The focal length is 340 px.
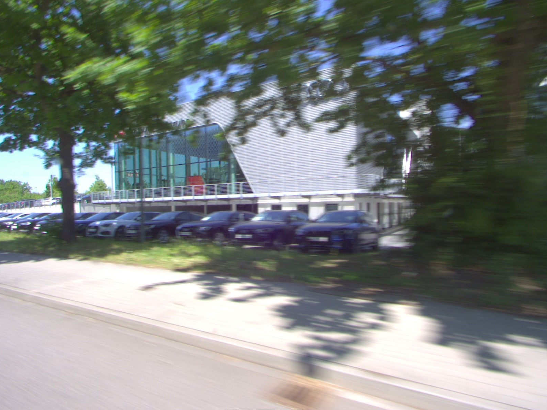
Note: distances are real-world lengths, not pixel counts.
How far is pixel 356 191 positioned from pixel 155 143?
1557 centimetres

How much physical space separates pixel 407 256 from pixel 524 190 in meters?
2.24

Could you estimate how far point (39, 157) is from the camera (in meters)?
12.0

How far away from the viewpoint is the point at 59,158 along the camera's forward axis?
453 inches

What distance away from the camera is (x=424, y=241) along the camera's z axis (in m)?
6.53

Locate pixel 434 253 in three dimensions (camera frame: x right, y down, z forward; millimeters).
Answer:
(2890, 842, 6113)

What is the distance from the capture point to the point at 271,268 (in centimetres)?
683

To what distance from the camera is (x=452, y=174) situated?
588cm

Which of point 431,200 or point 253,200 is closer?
point 431,200

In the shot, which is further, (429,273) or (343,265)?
(343,265)

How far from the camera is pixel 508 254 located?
5377mm

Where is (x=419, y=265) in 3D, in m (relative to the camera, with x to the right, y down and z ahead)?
(2.59, 1.04, 6.02)

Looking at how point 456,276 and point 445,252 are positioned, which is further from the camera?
point 445,252

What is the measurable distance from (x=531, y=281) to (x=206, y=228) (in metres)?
9.78

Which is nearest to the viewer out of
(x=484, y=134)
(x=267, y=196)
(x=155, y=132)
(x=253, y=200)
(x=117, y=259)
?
(x=484, y=134)

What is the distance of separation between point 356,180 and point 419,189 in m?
19.1

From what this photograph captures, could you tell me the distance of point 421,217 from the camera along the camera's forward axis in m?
6.27

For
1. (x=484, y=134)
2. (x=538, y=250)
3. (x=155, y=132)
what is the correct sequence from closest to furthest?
(x=538, y=250), (x=484, y=134), (x=155, y=132)

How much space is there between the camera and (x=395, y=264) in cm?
627

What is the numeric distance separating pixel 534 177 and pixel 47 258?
11.1 meters

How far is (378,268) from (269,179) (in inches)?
908

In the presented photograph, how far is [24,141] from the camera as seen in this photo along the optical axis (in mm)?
14284

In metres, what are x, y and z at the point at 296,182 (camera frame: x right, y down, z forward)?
(1.87, -1.77, 27.56)
